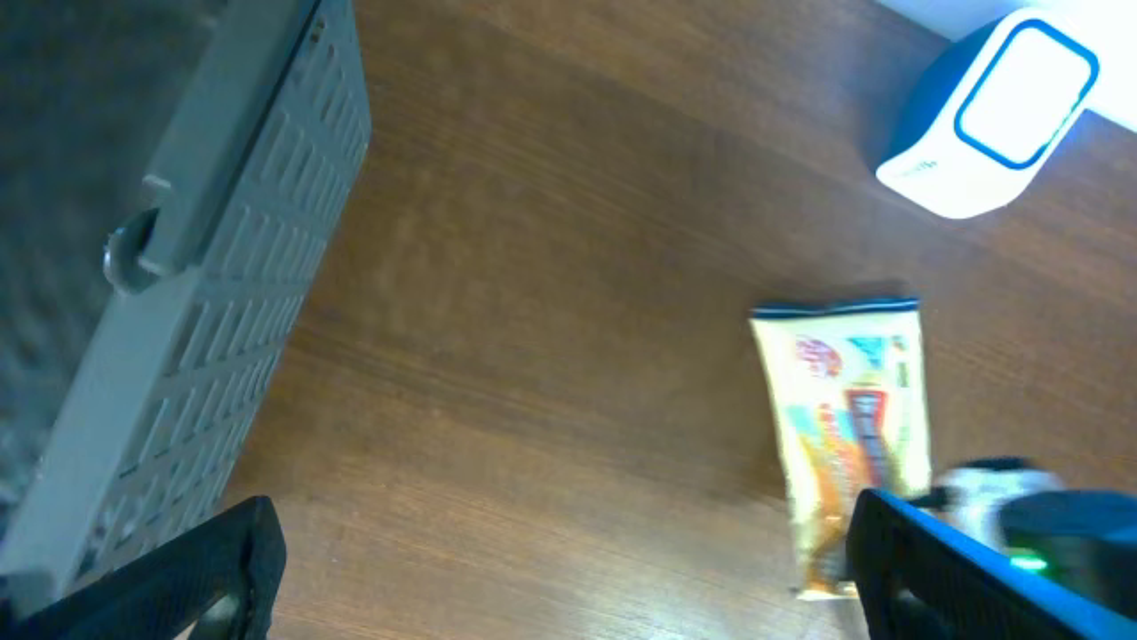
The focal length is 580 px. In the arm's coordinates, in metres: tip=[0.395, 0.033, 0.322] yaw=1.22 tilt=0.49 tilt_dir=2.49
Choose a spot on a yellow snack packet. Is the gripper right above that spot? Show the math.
Yellow snack packet: at (842, 356)
Where the gripper would land: (497, 371)
Gap right in the image ~ 0.263 m
Gap up in the image ~ 0.013 m
Image right, in the arm's axes = (cos(yaw), sin(yaw)) = (cos(1.22), sin(1.22)) = (0.344, 0.939)
Image up, in the arm's axes = (-sin(yaw), cos(yaw)) = (-0.939, 0.344)
Move = gap right * image right + gap up * image up = 0.263 * (0.344, 0.939) + 0.013 * (-0.939, 0.344) = (0.078, 0.251) m
Target = tip + move = (0.395, 0.033) + (0.078, 0.251) = (0.473, 0.284) m
Length of the move = sqrt(0.078**2 + 0.251**2) = 0.263 m
Lined up (within 0.02 m)? 0.263 >= 0.02, so no
